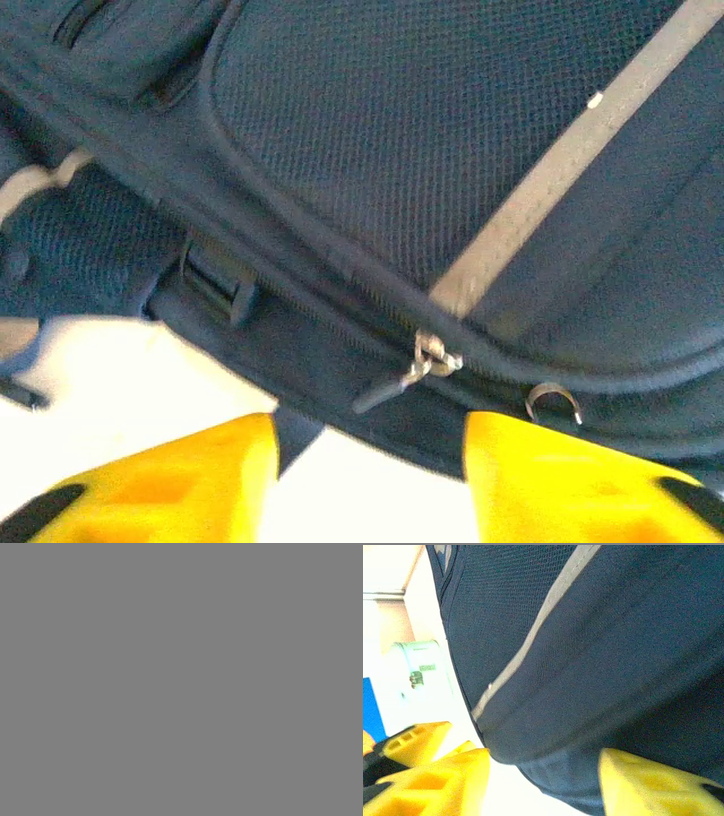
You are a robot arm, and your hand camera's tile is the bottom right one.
[INFO] less depth (the surface at 460,760 vs the surface at 565,735): The surface at 460,760.
[INFO] spatial distance the surface at 565,735 to the surface at 616,762: 3.8 cm.
[INFO] estimated depth of the surface at 662,714: 7.6 cm.
[INFO] the surface at 513,803 vs the surface at 409,752 nearer camera: The surface at 409,752.
[INFO] camera range to the surface at 406,712: 56.1 cm.
[INFO] depth at the surface at 616,762: 7.7 cm.
[INFO] the surface at 513,803 → the surface at 662,714 length: 44.8 cm.
